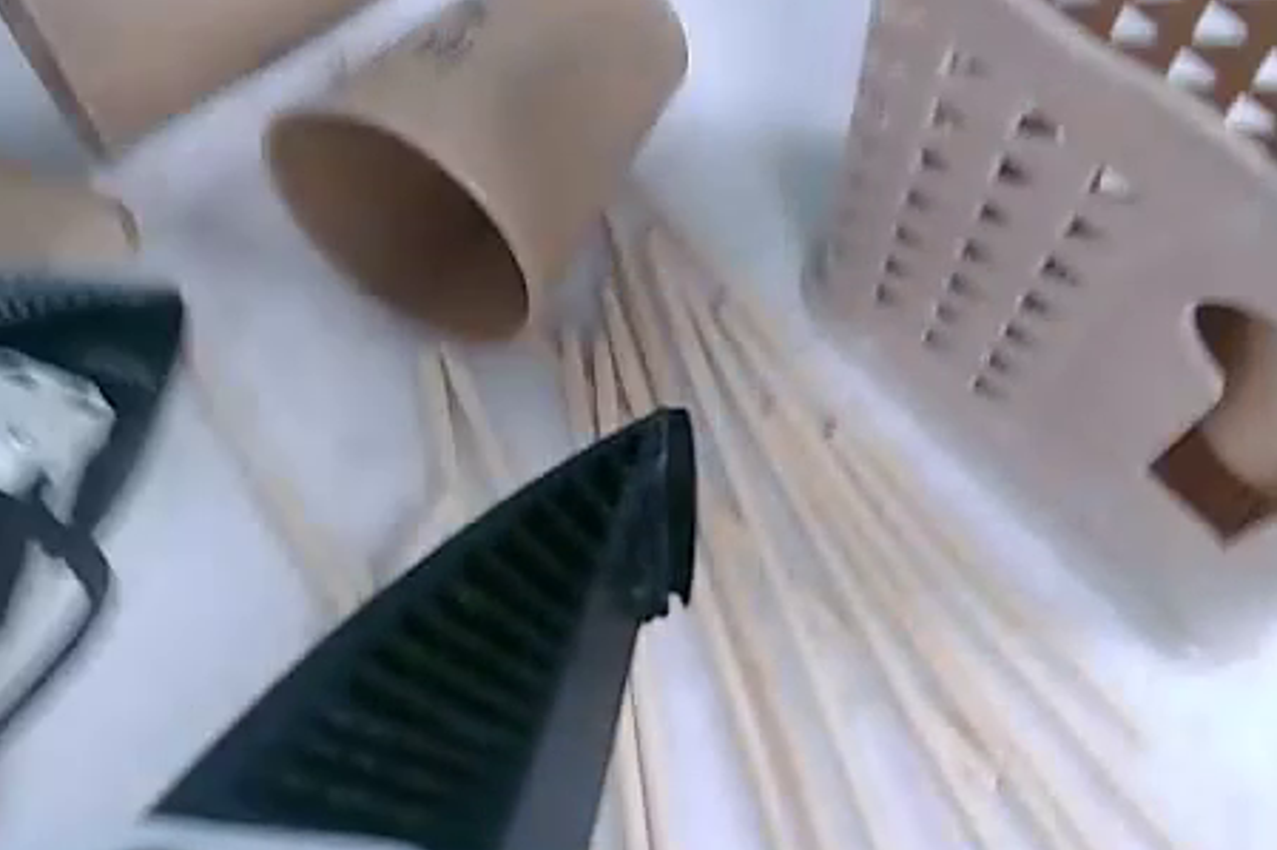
Question: What is the maximum extent of the paper cup near 496,166? (Unit: centimeters) Number only.
Answer: 10.3

Question: Let's figure out how wide the paper cup near 496,166 is. (Unit: centimeters) Number only.
Answer: 6.1

Question: Please report the distance between the lens and the paper cup near 496,166. (Unit: centimeters) Number only.
Answer: 26.8

Question: How far is the basket from where the picture was taken? (Unit: centimeters) Number only.
Answer: 20.1

